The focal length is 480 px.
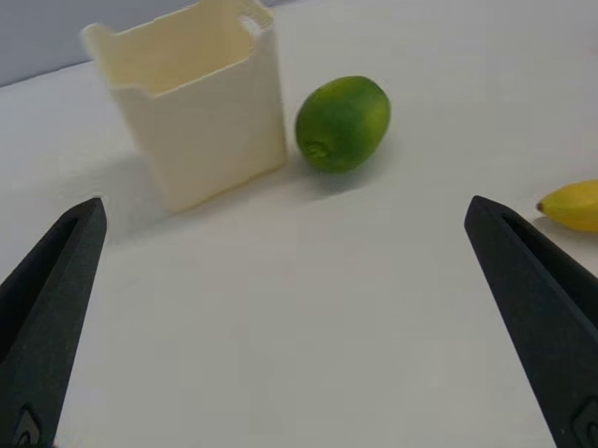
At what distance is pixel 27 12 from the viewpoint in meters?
0.49

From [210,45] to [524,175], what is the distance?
0.26m

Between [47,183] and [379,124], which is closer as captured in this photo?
[379,124]

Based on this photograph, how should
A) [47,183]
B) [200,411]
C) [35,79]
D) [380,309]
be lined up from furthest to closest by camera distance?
[35,79], [47,183], [380,309], [200,411]

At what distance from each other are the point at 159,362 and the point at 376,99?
239 millimetres

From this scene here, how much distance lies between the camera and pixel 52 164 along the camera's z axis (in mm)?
435

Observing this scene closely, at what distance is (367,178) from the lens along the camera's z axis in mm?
382

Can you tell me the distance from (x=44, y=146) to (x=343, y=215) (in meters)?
0.31

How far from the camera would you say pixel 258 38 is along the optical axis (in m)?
0.31

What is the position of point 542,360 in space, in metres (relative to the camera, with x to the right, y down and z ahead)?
(0.045, 0.026, 0.093)

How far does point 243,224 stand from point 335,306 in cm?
10.0

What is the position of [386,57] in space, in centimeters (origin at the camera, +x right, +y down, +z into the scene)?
(8.5, -16.5, 48.6)

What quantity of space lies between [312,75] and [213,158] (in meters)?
0.18

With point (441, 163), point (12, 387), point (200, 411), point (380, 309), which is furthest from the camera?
point (441, 163)

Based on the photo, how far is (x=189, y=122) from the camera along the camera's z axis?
319 millimetres

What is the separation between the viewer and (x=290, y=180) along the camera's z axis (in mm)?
388

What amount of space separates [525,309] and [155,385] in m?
0.24

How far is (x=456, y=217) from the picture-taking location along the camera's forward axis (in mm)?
347

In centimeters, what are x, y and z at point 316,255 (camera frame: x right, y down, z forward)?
(1.2, 2.2, 33.8)

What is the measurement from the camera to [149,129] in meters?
0.31

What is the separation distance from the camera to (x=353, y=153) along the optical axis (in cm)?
35.6

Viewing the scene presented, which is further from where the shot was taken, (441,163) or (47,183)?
(47,183)

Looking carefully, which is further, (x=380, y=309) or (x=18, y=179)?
(x=18, y=179)
